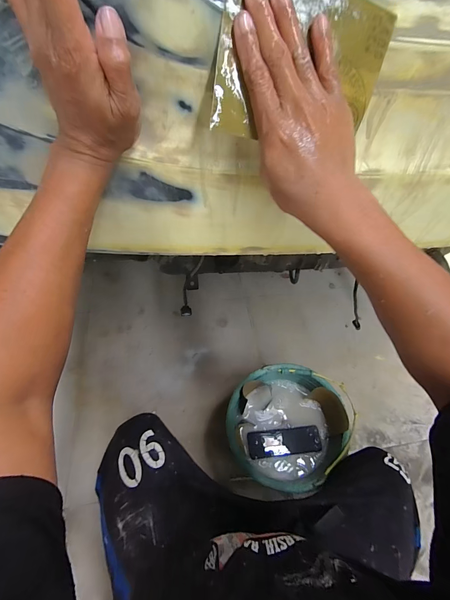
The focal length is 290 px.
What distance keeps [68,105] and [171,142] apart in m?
0.10

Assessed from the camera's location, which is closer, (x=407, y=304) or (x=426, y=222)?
(x=407, y=304)

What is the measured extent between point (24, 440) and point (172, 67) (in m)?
0.32

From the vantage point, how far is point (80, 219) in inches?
9.92

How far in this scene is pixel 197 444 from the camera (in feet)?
2.85

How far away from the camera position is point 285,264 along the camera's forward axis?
723mm

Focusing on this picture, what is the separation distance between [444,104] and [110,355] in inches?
40.43

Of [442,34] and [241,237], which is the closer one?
[442,34]

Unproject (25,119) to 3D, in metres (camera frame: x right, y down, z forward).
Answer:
(-0.188, -0.170, 0.270)

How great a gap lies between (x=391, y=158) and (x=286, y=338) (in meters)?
0.81

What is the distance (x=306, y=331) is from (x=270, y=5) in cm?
95.2

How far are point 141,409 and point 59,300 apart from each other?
2.430ft

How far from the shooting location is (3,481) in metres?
0.19

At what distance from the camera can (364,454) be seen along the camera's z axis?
0.63 meters

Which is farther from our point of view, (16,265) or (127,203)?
(127,203)

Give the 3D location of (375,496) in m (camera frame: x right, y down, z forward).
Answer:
(0.298, 0.389, 0.566)

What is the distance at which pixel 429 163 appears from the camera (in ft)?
1.08

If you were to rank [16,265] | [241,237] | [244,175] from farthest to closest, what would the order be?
[241,237] → [244,175] → [16,265]

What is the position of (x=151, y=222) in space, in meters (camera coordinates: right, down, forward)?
(-0.093, -0.098, 0.362)

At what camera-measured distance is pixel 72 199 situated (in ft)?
0.80

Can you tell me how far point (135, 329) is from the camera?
105.3 centimetres

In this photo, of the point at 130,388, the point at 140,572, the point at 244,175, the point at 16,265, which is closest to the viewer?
the point at 16,265

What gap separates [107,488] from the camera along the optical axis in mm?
539
